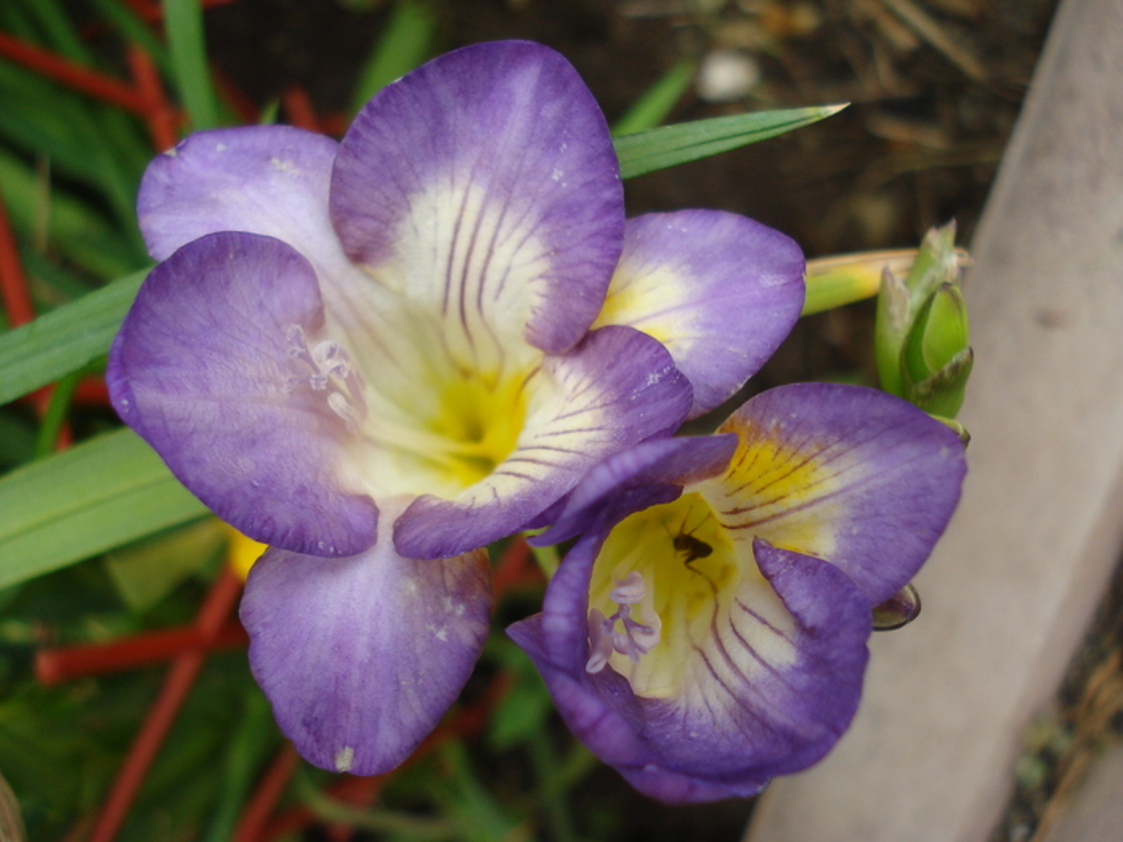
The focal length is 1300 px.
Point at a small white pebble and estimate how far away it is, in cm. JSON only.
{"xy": [727, 76], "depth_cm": 21.4}
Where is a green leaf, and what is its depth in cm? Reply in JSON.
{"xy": [708, 137], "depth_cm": 11.8}
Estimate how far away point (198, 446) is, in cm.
9.9
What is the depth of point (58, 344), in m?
0.12
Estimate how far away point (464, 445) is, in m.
0.12
